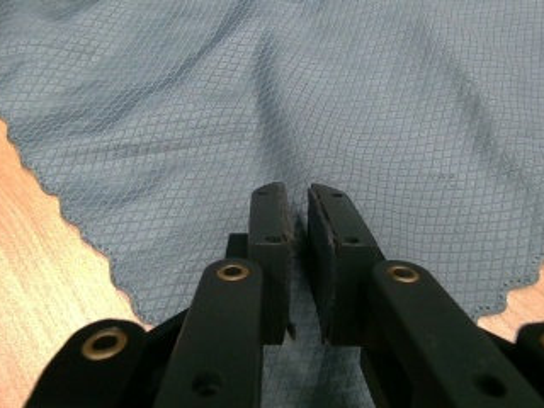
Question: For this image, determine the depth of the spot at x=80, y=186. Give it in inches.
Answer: approx. 4.6in

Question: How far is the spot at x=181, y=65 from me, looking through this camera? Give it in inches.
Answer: approx. 5.6in

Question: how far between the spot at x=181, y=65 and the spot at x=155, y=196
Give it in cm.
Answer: approx. 5.6cm

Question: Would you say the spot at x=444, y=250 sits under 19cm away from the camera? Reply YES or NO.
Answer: YES

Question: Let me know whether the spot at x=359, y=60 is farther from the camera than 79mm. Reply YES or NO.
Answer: YES

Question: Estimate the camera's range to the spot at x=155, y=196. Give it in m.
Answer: approx. 0.117m

